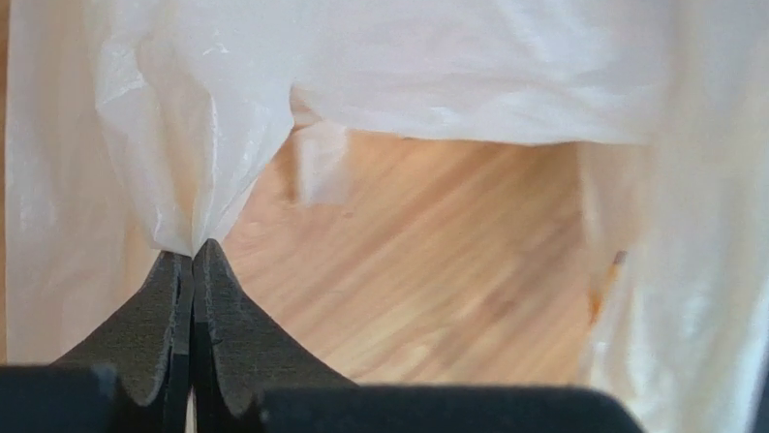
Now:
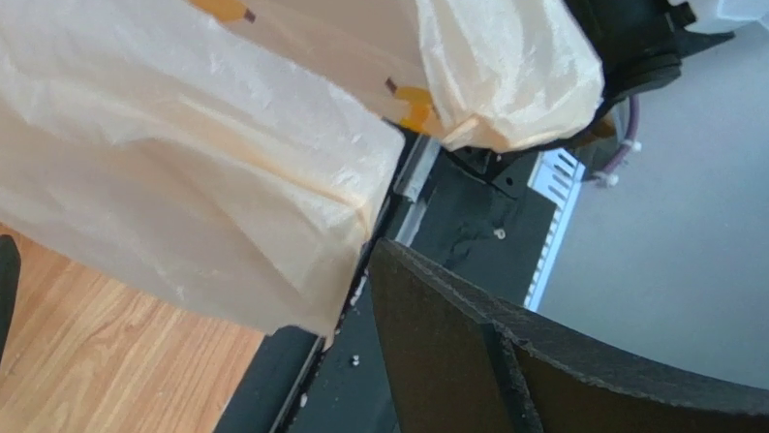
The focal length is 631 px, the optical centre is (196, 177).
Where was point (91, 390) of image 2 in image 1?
out of view
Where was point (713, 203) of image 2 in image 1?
out of view
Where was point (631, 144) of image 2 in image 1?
out of view
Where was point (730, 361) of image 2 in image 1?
out of view
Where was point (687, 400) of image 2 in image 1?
on the gripper
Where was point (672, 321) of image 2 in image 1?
out of view
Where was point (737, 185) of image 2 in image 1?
out of view
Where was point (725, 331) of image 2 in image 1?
out of view
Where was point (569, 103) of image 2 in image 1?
moved
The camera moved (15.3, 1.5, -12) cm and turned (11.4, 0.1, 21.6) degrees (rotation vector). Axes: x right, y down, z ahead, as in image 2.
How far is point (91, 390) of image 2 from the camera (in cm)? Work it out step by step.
Same point in image 1: out of view, so can't triangulate
Depth by eye ~ 35.2 cm
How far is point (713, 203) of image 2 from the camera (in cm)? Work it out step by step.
Same point in image 1: out of view, so can't triangulate
Depth by eye ~ 53.4 cm
